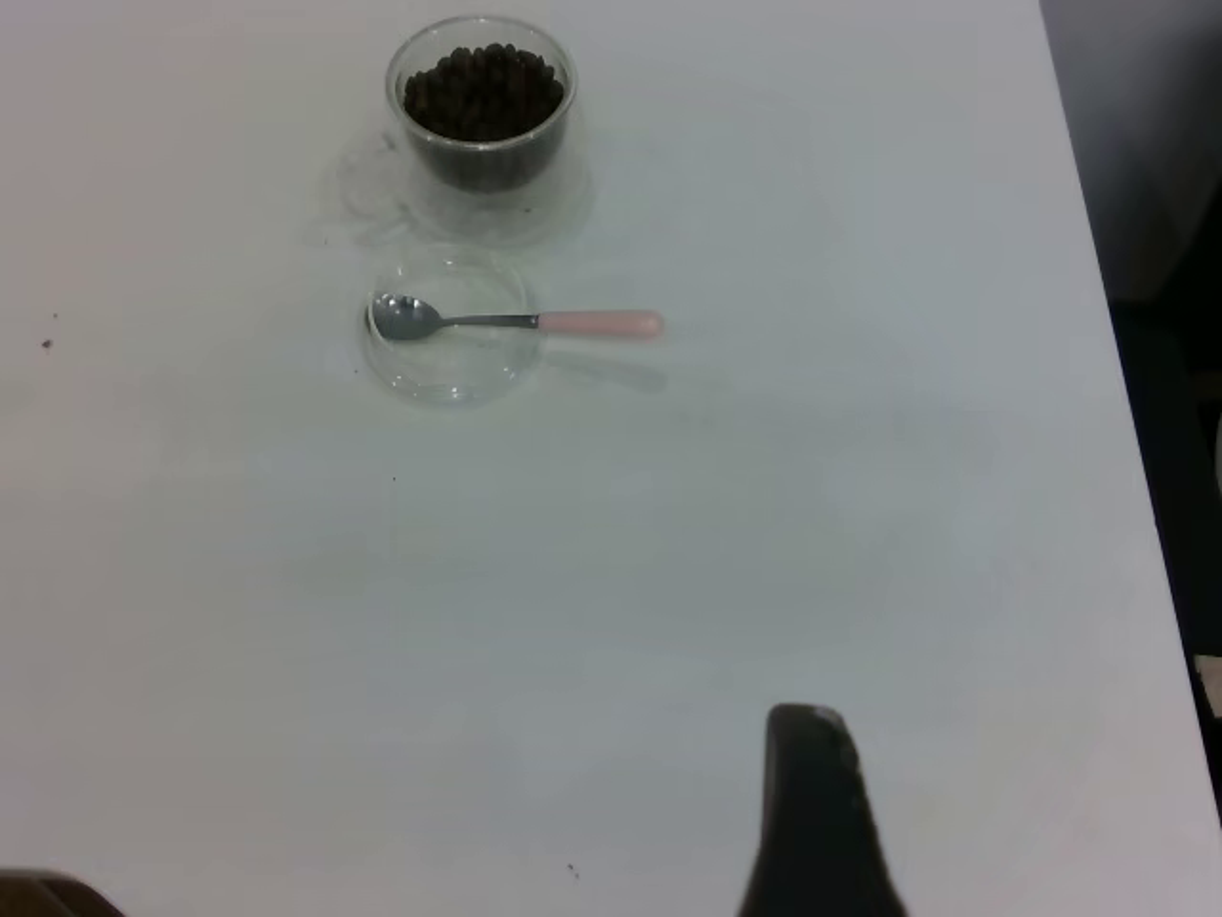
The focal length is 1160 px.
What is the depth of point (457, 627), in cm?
48.7
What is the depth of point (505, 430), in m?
0.53
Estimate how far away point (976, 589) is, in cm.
49.8
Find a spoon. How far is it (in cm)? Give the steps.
Location: (401, 316)
Opposite edges: (373, 318), (661, 318)
Size in the image = 661 - 373 = 288 px
Real size: about 13.8 cm
Distance from the camera = focal length * real size / size in the image = 1160 * 13.8 / 288 = 55.6 cm
